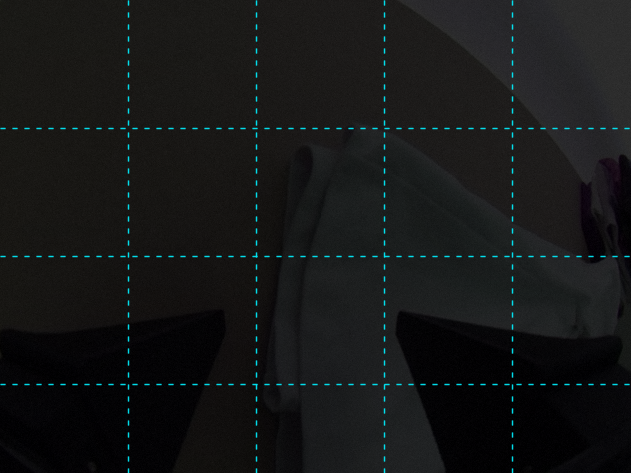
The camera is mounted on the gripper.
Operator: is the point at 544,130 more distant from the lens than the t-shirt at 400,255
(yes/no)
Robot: yes
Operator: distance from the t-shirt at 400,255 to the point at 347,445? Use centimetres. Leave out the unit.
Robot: 10.2
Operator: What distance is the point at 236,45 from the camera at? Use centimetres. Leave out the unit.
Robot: 14.7
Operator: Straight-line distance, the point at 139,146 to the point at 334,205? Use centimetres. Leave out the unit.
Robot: 9.2
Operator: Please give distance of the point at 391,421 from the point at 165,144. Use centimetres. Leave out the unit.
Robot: 17.8
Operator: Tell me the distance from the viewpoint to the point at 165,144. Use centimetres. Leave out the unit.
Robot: 12.2
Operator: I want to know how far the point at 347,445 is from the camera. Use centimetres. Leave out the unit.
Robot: 12.8
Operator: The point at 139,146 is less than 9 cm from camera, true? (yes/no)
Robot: no
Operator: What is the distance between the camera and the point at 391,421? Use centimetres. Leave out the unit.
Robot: 13.5
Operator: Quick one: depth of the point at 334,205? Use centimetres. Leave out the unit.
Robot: 12.7
